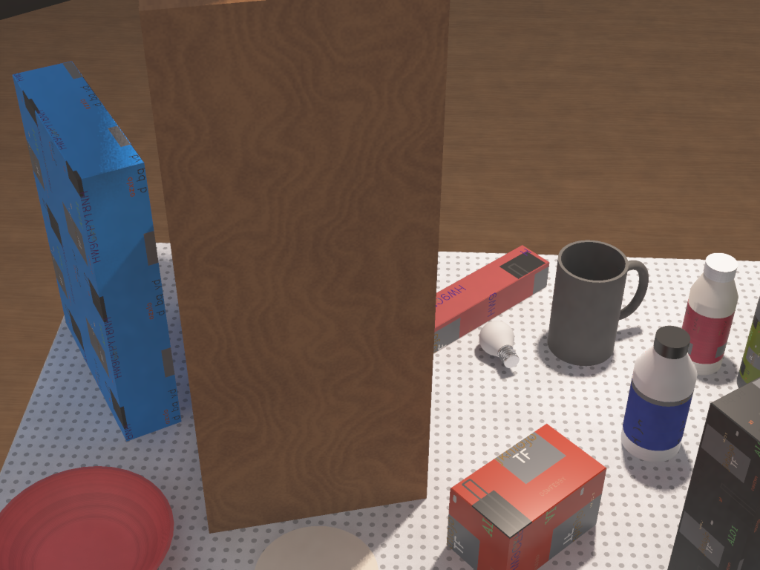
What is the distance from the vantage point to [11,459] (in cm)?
106.0

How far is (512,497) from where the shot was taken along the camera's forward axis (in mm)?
931

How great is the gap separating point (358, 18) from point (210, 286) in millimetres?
228

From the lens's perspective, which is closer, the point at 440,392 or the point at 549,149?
the point at 440,392

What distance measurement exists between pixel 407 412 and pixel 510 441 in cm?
16.8

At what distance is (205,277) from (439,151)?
190mm

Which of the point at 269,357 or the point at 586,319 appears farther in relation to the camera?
the point at 586,319

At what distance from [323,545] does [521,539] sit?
0.175m

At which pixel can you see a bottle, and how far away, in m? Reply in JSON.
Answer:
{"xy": [660, 397], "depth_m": 1.012}

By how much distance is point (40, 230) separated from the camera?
2.403 m

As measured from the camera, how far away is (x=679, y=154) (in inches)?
104.46

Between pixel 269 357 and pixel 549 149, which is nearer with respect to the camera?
pixel 269 357

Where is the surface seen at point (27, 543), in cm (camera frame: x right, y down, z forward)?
(-29.9, 22.0, 97.2)

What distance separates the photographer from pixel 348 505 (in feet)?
3.313

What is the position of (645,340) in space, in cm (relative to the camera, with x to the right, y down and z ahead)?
(27.7, 5.8, 119.6)

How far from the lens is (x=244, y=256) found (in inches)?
32.27

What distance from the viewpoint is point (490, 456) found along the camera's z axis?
1066 millimetres

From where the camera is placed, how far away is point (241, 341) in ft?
2.847
